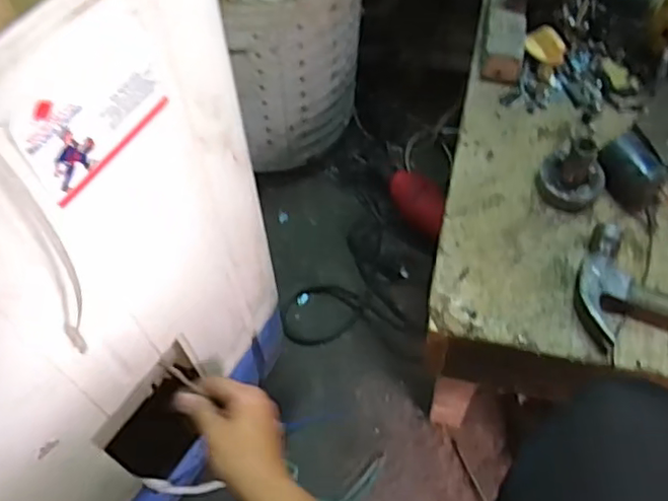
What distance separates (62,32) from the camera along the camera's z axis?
290 millimetres

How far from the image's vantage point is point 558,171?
589 millimetres

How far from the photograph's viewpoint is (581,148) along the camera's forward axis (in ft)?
1.84

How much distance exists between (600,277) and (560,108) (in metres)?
0.21

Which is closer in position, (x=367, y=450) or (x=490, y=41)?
(x=490, y=41)

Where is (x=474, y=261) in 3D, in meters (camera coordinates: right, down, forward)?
(0.126, 0.009, 0.569)

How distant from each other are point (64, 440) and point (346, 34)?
0.60m

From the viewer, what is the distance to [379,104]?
103.3 cm

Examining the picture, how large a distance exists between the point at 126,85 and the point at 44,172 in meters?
0.06

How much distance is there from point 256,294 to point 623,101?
426 mm

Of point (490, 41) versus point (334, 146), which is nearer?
point (490, 41)

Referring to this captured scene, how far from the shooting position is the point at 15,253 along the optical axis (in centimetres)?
33.0

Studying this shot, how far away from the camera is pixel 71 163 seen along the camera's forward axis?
0.33 metres

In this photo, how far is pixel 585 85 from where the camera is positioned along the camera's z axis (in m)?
0.66

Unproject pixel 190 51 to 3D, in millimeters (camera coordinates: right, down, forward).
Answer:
(-86, -119, 376)

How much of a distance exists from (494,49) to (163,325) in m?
0.43

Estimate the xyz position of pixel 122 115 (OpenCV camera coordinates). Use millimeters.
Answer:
(-118, -75, 350)

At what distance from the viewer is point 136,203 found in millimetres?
405

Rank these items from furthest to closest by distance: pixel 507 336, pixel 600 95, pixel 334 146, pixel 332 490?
1. pixel 334 146
2. pixel 332 490
3. pixel 600 95
4. pixel 507 336

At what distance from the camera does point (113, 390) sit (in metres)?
0.49

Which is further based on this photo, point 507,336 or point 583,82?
point 583,82

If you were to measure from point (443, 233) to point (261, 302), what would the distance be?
0.717ft

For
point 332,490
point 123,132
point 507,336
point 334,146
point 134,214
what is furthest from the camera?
point 334,146
